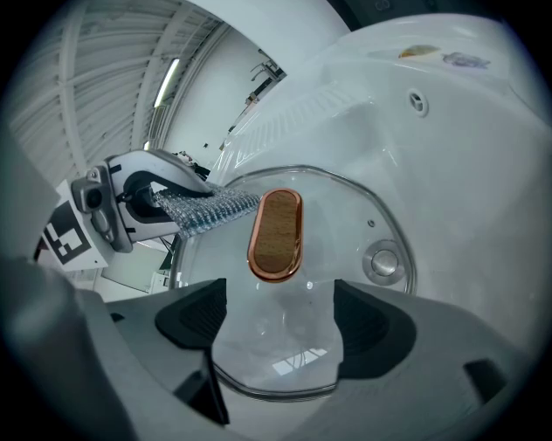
[request] Under 300 millimeters from the camera, the spot at pixel x=346, y=134?
[reply] yes
[request] Find the distance between the handle at x=276, y=233 and the camera. Roughly is fine. Tell me briefly.
[reply] Close to 87 millimeters.
[request] Kindly provide the distance between the spot at pixel x=265, y=287 and the handle at x=276, y=233. Roughly is fine. Tell me briefly.
[reply] ~189 millimeters
[request] Please determine whether the spot at pixel x=265, y=287 is closer to the camera than the spot at pixel x=378, y=275.
[reply] no
[request] the depth at the spot at pixel x=278, y=293? Roughly is fine. Answer in a sentence.
[reply] That's 215 millimeters.
[request] How far is the spot at pixel x=346, y=134 away from the spot at pixel x=292, y=144? Roughly is fine. Tell me briefly.
[reply] ~93 millimeters
[request] What's the camera's distance to the spot at pixel x=226, y=175? Roughly is fine. Answer in a sentence.
[reply] The spot at pixel x=226, y=175 sits about 245 millimeters away.
[request] Between the spot at pixel x=292, y=144 and the spot at pixel x=328, y=277, which is nearer the lens? Answer in a sentence.
[reply] The closer one is the spot at pixel x=328, y=277.
